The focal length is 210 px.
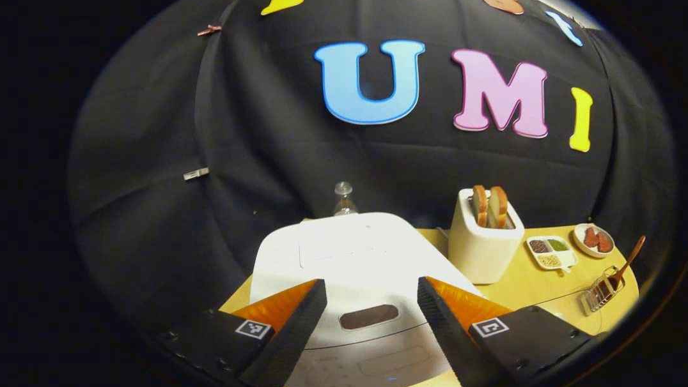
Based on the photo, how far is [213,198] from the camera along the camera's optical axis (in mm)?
721

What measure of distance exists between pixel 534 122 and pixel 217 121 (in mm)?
1102

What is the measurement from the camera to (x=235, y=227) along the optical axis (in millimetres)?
793

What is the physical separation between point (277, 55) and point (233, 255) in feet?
3.07

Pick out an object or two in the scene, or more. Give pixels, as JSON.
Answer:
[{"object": "closed white rice cooker", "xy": [353, 255]}, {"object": "light wood counter", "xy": [532, 283]}]

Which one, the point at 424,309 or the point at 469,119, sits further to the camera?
the point at 469,119

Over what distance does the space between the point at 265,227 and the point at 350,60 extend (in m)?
0.76

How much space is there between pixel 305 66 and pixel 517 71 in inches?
25.87

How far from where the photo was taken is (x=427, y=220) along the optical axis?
2.080ft

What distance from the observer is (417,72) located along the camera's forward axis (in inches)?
17.47

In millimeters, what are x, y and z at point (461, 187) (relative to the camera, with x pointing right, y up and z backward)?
(360, 20, -556)

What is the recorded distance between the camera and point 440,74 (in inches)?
16.88

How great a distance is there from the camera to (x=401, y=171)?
0.59m

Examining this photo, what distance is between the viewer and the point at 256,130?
62.6cm

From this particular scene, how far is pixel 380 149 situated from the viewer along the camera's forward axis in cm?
57.2

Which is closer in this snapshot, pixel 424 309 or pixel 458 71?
pixel 424 309

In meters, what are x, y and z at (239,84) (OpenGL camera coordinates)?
(-0.384, 0.428, -0.560)

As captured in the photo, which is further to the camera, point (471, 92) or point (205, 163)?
point (205, 163)
